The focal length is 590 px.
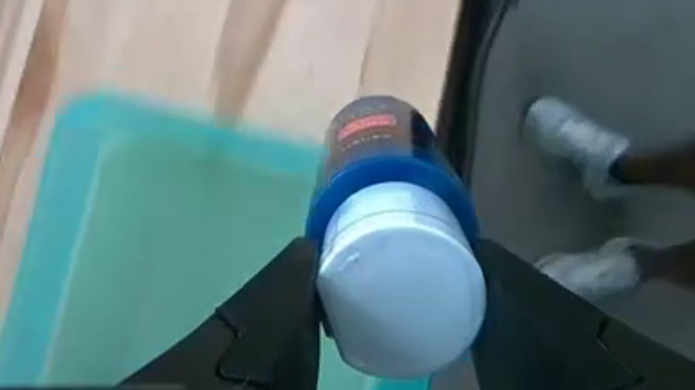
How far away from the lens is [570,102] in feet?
4.354

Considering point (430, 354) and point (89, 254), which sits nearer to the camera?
point (430, 354)

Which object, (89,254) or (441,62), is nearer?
(89,254)

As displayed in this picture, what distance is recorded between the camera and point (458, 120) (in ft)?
1.167

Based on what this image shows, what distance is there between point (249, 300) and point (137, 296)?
10.06 inches

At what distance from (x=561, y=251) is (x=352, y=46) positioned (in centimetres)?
110.4

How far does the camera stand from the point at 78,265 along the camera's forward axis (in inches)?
12.03

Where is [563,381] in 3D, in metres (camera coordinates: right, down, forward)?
(0.023, 0.020, 0.065)

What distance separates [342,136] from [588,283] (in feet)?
4.124

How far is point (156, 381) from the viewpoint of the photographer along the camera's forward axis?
0.060m

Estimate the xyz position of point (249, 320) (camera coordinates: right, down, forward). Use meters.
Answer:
(-0.012, 0.015, 0.073)

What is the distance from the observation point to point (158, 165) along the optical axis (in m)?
0.316

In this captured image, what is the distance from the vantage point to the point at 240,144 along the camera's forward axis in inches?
12.85

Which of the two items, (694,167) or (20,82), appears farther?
(694,167)

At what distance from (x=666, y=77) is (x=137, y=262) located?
1.416 meters

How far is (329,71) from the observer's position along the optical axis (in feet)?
1.113

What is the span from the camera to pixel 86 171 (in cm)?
30.7
